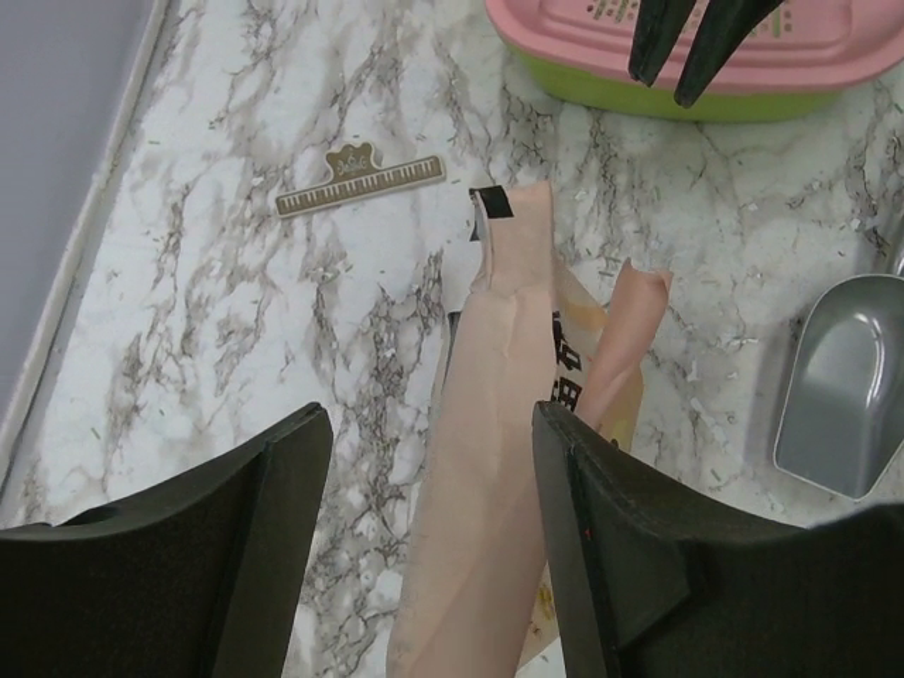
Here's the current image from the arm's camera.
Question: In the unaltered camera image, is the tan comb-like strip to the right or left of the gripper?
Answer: left

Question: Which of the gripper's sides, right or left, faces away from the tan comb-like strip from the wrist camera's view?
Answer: right

